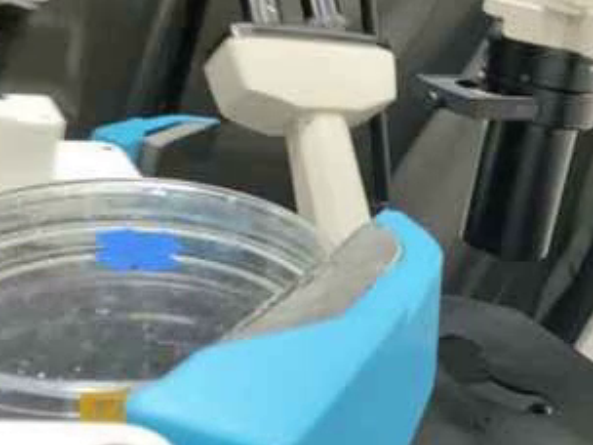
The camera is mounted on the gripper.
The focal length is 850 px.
Which object, the surface at (8, 166) or the surface at (256, 114), has more distance to the camera? The surface at (256, 114), it's more distant.
Locate the dark condenser with one point. (517, 174)
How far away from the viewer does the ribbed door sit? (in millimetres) This photo doesn't show any ribbed door.
Is the surface at (283, 377) located more distant from the camera compared to the surface at (416, 133)? (yes/no) No.
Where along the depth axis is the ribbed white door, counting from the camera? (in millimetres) This photo doesn't show any ribbed white door.
